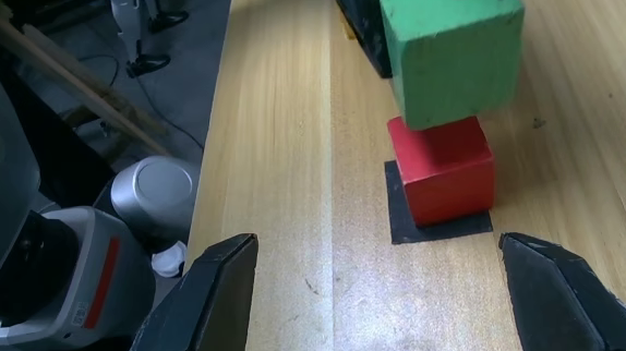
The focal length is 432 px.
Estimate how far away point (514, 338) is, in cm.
18.1
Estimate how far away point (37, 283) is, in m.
0.359
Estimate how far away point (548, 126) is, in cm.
22.8
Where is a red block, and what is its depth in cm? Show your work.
Location: (441, 170)
Edges: (400, 174), (491, 152)
Span in the image = sqrt((491 - 400)^2 + (174 - 152)^2) = 94 px
Real span ≈ 4.0 cm
Distance from the camera = focal length * real span / span in the image = 432 * 4.0 / 94 = 18.4 cm
